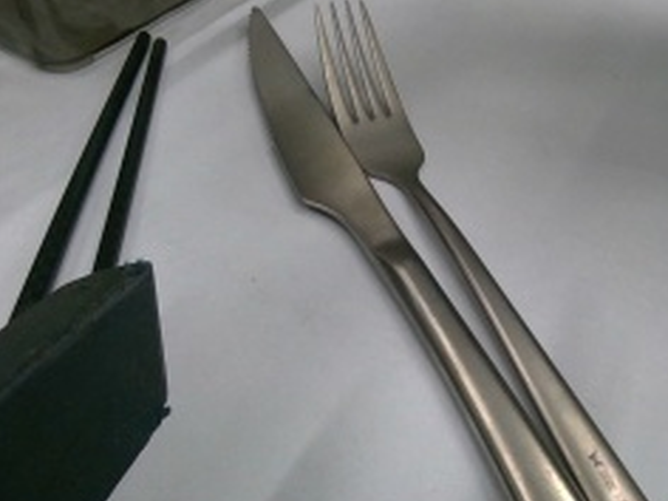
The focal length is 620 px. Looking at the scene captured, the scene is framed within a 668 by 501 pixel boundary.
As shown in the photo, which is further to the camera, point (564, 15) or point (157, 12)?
point (564, 15)

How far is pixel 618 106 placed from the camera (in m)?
0.218

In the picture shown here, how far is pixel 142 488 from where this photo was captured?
130mm

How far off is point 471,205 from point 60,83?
13.8cm

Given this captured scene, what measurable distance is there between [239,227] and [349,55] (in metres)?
0.070

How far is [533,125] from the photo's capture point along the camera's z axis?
20.8 centimetres

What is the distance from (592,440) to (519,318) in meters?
0.034

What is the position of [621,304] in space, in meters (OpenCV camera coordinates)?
(0.079, 0.015, 0.161)

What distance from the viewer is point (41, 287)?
0.157 metres

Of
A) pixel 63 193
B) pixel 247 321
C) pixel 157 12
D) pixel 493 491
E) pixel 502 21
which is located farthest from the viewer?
pixel 502 21

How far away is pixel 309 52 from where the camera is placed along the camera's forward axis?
22.9cm

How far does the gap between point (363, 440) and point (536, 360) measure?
46 mm

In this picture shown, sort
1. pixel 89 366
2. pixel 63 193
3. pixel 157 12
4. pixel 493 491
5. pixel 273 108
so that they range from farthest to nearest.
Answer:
pixel 157 12 → pixel 273 108 → pixel 63 193 → pixel 493 491 → pixel 89 366

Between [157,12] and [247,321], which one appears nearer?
[247,321]

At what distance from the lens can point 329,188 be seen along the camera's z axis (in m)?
0.178

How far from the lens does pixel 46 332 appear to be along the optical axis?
2.64 inches

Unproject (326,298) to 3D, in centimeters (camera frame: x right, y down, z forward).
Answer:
(-0.1, 1.2, 16.0)

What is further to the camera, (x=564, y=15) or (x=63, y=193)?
(x=564, y=15)

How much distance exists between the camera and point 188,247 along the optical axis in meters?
0.169

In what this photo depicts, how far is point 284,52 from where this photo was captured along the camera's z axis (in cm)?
21.4

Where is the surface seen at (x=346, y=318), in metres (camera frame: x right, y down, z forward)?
(0.004, 0.017, 0.156)

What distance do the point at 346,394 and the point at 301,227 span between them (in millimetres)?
52

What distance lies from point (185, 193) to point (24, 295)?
0.160ft
